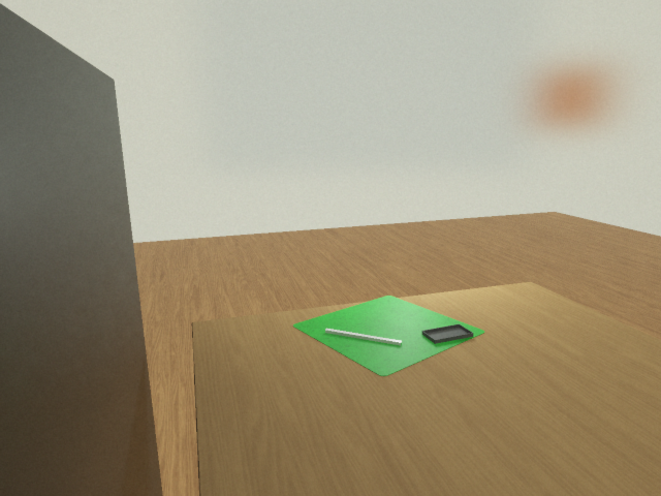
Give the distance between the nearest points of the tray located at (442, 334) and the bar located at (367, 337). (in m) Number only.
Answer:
0.070
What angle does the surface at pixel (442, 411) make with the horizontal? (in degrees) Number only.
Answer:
0
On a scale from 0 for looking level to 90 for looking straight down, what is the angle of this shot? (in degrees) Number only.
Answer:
14
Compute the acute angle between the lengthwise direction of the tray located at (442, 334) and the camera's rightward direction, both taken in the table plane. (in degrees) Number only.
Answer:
21
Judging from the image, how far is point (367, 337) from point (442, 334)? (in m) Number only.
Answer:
0.185
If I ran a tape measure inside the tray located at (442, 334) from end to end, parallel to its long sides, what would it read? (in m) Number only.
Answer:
0.103
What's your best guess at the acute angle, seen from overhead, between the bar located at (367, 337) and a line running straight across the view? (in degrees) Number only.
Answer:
24
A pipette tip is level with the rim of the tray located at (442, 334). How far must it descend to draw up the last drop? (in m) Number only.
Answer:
0.008
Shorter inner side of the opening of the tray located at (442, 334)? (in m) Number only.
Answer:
0.054
